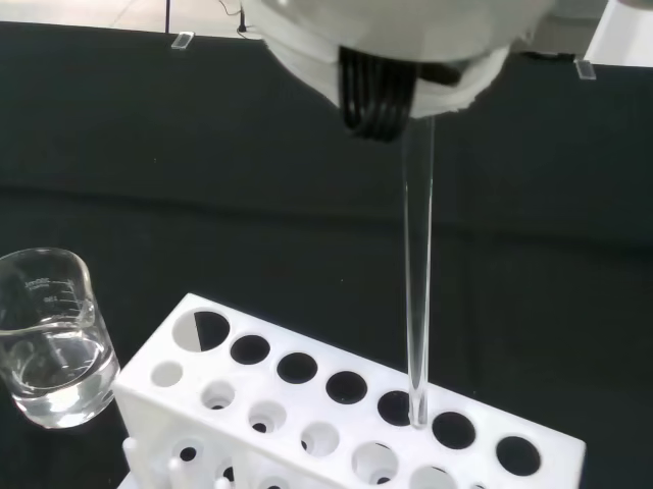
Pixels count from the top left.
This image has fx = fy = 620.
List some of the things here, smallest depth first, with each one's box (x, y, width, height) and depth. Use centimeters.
white test tube rack: [113, 294, 472, 195], 32.4 cm
clear glass beaker: [0, 249, 119, 179], 36.1 cm

